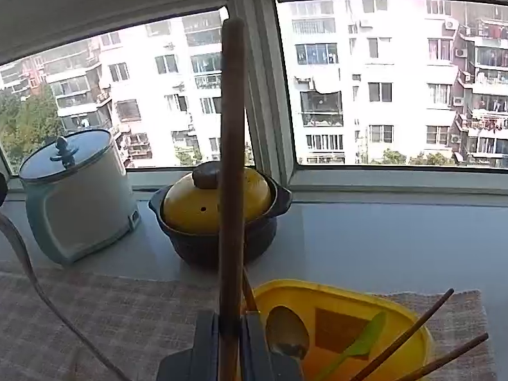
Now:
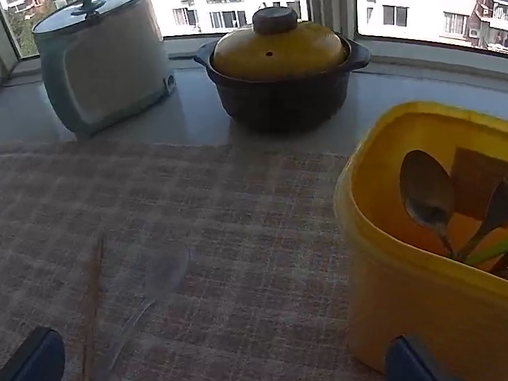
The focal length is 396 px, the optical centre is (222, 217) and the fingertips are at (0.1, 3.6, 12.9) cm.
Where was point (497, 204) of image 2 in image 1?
[347, 346]
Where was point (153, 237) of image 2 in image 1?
[114, 358]
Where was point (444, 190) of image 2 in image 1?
[302, 335]
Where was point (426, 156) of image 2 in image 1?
[289, 312]
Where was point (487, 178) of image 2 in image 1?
[344, 327]
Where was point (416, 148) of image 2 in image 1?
[283, 308]
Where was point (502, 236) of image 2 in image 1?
[354, 364]
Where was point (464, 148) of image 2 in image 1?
[321, 308]
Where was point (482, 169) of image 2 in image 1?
[339, 321]
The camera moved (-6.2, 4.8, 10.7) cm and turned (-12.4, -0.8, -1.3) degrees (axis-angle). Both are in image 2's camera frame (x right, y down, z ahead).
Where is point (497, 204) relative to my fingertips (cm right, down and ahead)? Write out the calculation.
In image 1: (347, 346)
Lens distortion: too large to triangulate
Depth ≈ 19.2 cm
Right of the camera ≈ 16.2 cm
Down from the camera ≈ -0.8 cm
From the fingertips = (right, down, depth) − fingertips = (16.2, -0.8, 19.2) − (0.1, 3.6, 12.9) = (16.1, -4.4, 6.3) cm
Between the fingers? no
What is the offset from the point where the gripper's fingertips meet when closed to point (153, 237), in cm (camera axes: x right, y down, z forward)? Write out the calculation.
In image 1: (114, 358)
Lens distortion: too large to triangulate
Depth ≈ 35.5 cm
Right of the camera = (x − centre x) × depth / focal length = (153 − 222) × 35.5 / 396 = -6.2 cm
Down from the camera = (y − centre y) × depth / focal length = (237 − 217) × 35.5 / 396 = 1.8 cm
From the fingertips = (right, down, depth) − fingertips = (-6.2, 1.8, 35.5) − (0.1, 3.6, 12.9) = (-6.3, -1.8, 22.6) cm
Between the fingers? no
